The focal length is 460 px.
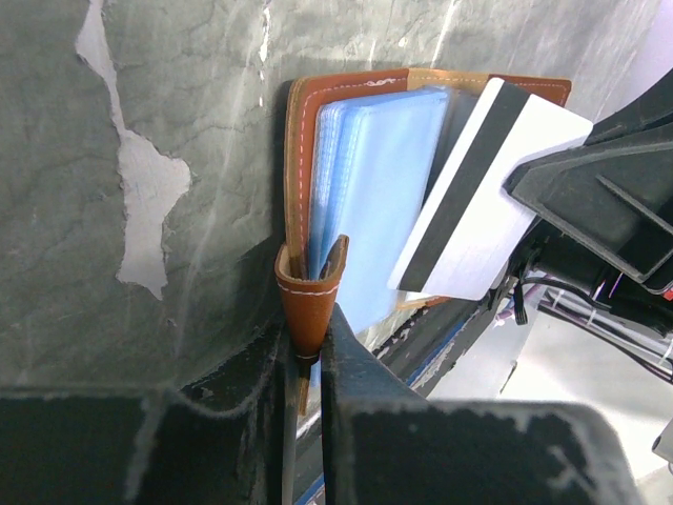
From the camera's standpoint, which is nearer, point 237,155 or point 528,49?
point 237,155

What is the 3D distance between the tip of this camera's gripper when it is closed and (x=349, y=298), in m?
0.016

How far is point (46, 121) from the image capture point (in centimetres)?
7.1

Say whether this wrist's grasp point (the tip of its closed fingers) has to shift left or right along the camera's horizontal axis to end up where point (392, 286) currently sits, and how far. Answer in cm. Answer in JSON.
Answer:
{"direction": "right", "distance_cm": 3.0}

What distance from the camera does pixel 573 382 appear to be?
101.0 centimetres

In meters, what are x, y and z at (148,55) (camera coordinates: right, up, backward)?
(-0.033, 0.035, -0.080)

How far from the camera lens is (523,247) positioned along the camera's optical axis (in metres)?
0.383

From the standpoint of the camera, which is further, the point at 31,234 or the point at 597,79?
the point at 597,79

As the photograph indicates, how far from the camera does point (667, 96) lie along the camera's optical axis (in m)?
0.188

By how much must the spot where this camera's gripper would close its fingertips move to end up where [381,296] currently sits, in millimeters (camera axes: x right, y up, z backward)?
(25, 1, -30)

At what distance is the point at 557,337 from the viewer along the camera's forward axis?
40.59 inches

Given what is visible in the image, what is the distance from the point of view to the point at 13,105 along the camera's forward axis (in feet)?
0.220

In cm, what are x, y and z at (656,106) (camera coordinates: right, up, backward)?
(13.2, 6.0, -18.6)

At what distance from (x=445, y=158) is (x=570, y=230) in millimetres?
62

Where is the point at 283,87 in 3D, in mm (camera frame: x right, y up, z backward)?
(-13, 39, -109)

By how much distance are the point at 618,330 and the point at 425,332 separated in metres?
0.560

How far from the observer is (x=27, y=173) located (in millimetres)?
72

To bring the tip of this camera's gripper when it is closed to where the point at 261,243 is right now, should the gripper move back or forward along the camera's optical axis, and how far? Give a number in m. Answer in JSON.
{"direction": "back", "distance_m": 0.023}

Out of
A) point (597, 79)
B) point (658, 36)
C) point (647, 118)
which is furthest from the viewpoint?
point (658, 36)

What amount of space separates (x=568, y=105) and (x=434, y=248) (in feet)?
0.768

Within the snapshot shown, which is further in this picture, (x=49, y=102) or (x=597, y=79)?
(x=597, y=79)

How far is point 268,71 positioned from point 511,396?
42.92 inches

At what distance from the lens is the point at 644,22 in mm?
446

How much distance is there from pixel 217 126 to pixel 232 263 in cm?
3.8

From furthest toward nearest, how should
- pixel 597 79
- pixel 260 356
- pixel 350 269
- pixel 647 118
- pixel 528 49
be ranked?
pixel 597 79 > pixel 528 49 > pixel 647 118 > pixel 350 269 > pixel 260 356

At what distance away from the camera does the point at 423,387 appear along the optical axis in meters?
0.331

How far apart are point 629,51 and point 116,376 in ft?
1.756
